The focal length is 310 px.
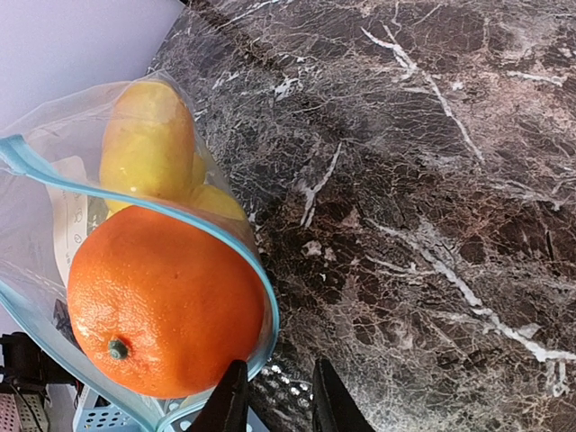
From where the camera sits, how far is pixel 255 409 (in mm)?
214

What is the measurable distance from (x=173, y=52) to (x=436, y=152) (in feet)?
1.576

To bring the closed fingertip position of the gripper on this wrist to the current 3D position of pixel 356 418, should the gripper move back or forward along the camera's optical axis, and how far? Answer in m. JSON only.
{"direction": "back", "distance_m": 0.033}

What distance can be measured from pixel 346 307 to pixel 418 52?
0.202 metres

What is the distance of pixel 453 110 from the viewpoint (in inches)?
7.15

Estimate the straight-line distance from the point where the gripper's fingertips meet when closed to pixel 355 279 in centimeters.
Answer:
11.6

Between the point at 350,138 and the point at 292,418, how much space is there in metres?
0.216

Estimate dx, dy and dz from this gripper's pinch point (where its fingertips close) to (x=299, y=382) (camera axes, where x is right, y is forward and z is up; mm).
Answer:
(14, 106, -68)

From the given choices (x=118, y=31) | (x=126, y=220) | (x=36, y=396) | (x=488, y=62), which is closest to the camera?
(x=126, y=220)

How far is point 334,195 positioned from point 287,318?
9.6 cm

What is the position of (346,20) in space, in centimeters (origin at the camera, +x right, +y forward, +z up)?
(6.5, 25.7, 19.4)

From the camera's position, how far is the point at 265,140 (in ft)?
0.910

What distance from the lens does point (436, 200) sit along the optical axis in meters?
0.177

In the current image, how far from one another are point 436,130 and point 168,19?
0.639 metres

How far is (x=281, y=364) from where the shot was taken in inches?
8.36

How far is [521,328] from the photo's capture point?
5.05 inches

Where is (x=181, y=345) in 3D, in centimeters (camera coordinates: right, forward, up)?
(-2.9, 8.1, -3.7)

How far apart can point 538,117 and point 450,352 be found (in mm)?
159

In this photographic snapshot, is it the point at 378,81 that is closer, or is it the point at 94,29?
the point at 378,81

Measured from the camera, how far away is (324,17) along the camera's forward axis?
0.906ft

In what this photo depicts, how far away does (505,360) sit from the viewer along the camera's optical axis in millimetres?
129

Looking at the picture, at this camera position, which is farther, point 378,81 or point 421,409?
point 378,81

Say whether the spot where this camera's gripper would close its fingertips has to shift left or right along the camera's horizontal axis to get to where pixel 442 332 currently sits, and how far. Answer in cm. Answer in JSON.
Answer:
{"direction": "right", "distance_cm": 9.5}

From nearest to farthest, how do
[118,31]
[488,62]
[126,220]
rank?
[126,220] → [488,62] → [118,31]

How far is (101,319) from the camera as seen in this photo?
80 millimetres

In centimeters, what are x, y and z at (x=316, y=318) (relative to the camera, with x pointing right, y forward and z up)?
(2.5, 20.6, -7.1)
